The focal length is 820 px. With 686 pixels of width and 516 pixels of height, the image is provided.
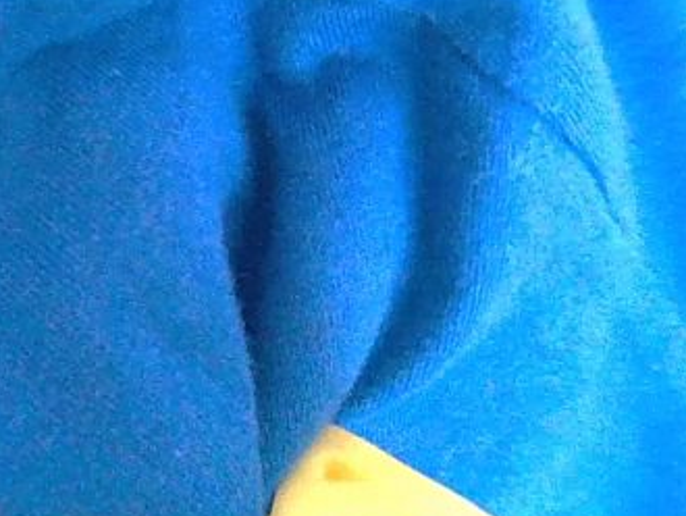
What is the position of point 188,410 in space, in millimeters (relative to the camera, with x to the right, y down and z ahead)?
(-14, 13, 72)

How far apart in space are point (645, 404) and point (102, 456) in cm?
7.6

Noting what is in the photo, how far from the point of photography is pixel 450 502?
80mm

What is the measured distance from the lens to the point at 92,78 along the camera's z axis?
0.072 m

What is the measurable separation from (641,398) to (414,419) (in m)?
0.037

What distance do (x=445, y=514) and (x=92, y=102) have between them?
4.9 centimetres

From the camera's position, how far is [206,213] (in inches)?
2.97

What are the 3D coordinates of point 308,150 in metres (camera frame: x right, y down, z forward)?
(-0.004, -0.011, 0.082)

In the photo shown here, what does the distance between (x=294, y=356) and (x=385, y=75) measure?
31 mm

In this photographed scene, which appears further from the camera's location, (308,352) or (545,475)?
(545,475)

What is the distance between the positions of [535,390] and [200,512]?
0.160ft

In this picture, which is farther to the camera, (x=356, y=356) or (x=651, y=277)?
(x=651, y=277)

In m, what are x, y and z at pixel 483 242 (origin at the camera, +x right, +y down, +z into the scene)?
(0.014, -0.002, 0.088)

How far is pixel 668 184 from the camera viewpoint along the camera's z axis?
0.111 m

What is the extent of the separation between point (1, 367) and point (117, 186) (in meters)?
0.019

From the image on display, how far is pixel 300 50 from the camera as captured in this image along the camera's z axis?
0.082 metres

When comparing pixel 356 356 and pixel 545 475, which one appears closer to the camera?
pixel 356 356

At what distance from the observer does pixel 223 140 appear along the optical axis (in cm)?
7.8

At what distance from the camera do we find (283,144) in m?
0.082

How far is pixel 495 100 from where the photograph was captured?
0.088 metres

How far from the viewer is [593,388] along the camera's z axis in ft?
0.360
